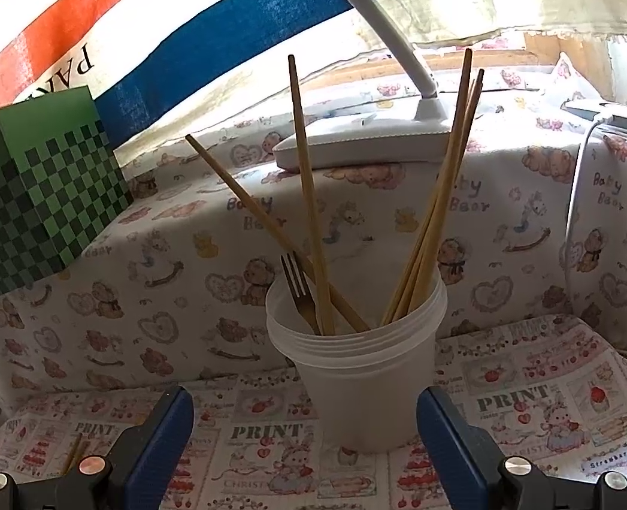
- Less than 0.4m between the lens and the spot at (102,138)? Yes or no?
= Yes.
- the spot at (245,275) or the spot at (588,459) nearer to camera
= spot at (588,459)
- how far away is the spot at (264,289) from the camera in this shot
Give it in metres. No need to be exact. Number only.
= 0.26
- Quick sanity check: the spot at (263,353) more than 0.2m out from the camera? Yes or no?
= Yes.
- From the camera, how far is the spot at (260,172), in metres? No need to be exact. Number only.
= 0.28
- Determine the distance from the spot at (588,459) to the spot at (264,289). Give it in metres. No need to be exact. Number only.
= 0.25
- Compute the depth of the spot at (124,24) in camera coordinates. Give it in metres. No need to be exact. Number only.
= 0.27
